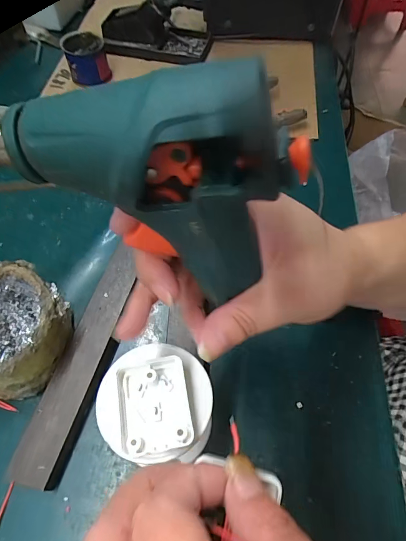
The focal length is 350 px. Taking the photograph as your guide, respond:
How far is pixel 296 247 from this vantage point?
17.2 cm

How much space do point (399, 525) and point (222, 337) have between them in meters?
0.18

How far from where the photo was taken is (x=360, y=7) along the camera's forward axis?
2.446 feet

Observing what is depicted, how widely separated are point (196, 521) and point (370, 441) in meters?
0.19

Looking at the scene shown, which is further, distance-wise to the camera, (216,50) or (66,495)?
(216,50)

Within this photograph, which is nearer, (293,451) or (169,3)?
(293,451)

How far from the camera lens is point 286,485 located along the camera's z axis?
0.23m

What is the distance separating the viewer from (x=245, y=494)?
5.22 inches

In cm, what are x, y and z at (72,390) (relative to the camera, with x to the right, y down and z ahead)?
(-9.5, 8.7, 25.6)

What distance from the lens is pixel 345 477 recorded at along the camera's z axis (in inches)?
9.41

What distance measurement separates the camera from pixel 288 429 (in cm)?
25.5

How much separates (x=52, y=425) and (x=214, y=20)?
53.9 centimetres

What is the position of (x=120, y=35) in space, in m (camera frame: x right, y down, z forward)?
(-0.109, -0.313, 0.470)

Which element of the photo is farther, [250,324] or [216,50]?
[216,50]

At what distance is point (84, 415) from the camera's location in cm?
26.0

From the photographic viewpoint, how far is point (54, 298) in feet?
0.83

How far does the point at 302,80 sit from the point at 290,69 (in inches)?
1.60

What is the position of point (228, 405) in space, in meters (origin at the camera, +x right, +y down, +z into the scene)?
(0.019, 0.100, 0.262)

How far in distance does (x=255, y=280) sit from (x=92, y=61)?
400mm

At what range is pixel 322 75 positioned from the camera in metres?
0.54

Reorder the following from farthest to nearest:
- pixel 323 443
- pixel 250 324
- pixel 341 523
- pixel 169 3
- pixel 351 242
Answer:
1. pixel 169 3
2. pixel 323 443
3. pixel 341 523
4. pixel 351 242
5. pixel 250 324

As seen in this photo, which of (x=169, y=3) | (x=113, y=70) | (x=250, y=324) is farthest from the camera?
(x=113, y=70)

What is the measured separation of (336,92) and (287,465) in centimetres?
57.0
